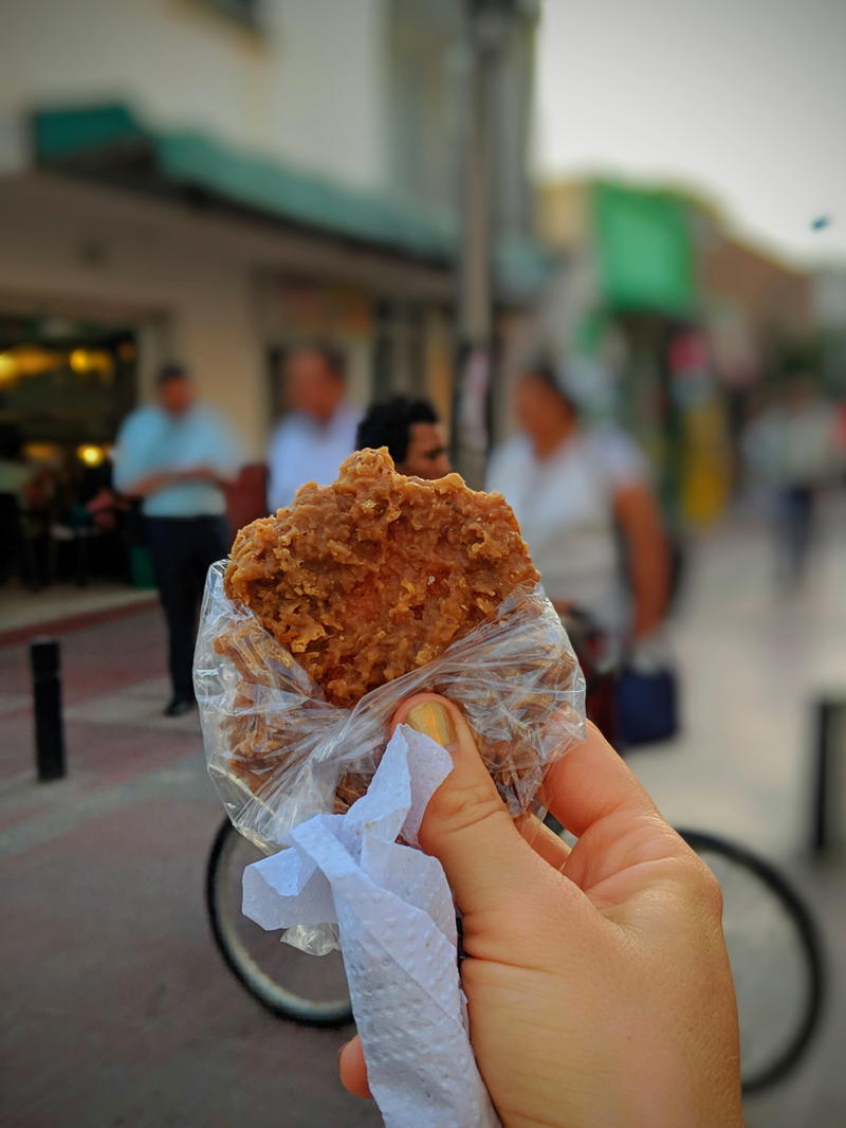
Question: Compute the depth of the bicycle @ (747, 929) in camera coordinates.
Answer: About 3.92 metres

